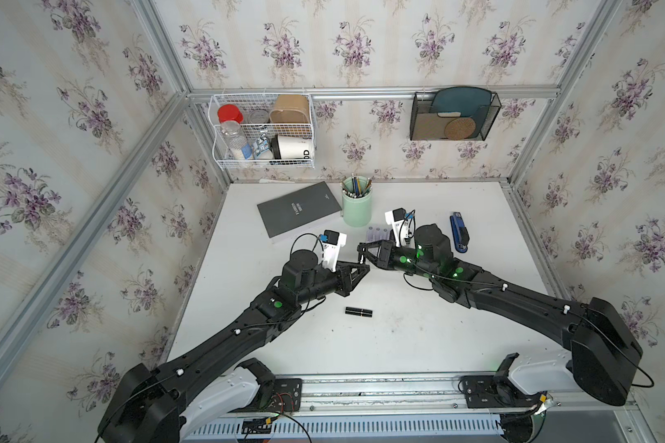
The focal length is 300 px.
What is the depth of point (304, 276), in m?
0.593
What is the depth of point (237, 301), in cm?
57.1
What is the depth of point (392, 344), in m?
0.835
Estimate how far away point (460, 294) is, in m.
0.586
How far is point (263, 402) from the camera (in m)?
0.664
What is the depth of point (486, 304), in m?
0.550
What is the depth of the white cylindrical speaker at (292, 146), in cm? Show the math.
Edges: (271, 146), (313, 146)
Real size ≈ 12.8 cm
Size in the image = 313 - 271 = 42 px
Distance = focal length * real size / size in the image = 300 * 12.8 / 42 = 91.4 cm
